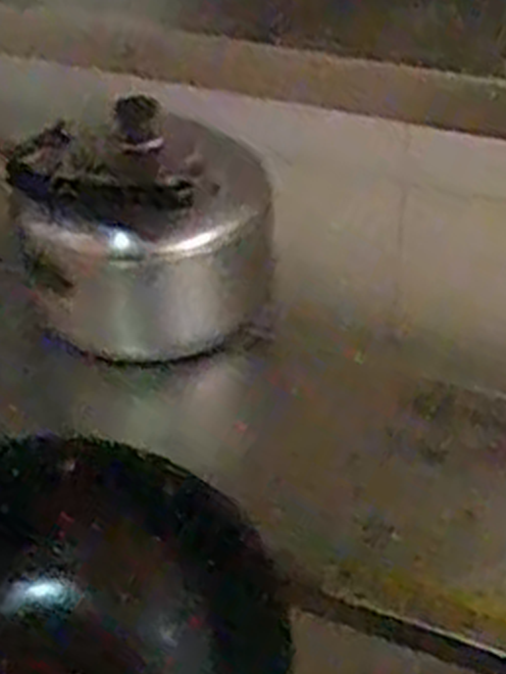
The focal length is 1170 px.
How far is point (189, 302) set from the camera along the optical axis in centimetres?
115.2

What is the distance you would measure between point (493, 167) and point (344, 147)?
143 mm

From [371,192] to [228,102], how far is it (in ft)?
0.548

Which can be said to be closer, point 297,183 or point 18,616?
point 18,616

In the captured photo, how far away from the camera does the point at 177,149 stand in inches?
44.63

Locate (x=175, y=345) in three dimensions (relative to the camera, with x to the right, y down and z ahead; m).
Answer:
(-0.077, 0.009, 1.165)

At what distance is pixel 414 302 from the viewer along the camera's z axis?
3.943 feet

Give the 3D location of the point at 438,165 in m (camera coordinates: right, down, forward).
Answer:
(0.177, -0.163, 1.152)

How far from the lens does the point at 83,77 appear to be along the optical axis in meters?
1.111

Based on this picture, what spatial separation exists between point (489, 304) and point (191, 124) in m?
0.346

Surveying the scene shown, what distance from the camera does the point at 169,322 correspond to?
3.791ft

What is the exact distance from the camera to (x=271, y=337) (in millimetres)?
1195

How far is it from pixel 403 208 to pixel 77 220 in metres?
0.320

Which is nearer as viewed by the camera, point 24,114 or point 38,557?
point 38,557

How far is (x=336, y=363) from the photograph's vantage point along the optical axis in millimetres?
1211

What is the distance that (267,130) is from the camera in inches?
44.14

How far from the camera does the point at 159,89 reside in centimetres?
111.5

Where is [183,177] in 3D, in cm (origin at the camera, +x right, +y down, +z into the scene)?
(-6.8, -15.2, 114.0)

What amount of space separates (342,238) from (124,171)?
22.4 centimetres

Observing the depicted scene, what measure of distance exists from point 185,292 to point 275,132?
17.4 centimetres

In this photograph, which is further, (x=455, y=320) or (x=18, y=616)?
(x=455, y=320)
